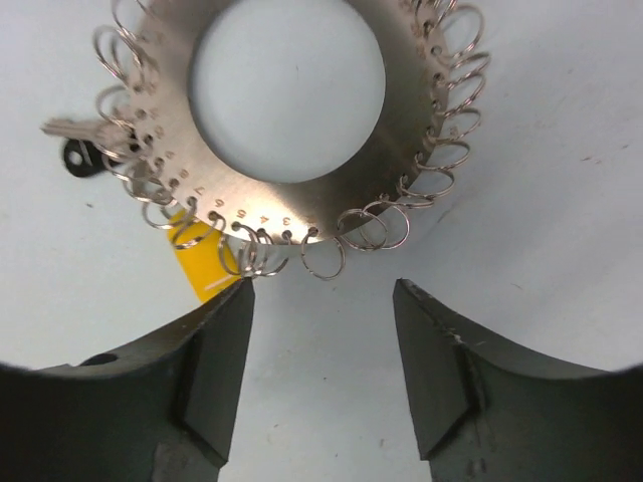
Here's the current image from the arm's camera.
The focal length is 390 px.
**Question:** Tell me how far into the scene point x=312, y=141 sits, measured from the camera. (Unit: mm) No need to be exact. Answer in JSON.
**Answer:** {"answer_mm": 175}

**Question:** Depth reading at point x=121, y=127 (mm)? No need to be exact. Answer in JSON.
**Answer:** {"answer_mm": 178}

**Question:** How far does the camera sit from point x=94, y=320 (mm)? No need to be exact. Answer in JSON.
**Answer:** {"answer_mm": 190}

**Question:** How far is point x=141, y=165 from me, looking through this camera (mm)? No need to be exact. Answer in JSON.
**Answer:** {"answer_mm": 179}

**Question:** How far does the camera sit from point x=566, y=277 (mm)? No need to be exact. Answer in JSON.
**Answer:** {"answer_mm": 169}

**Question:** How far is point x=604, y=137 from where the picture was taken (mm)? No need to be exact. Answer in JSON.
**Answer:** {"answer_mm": 164}

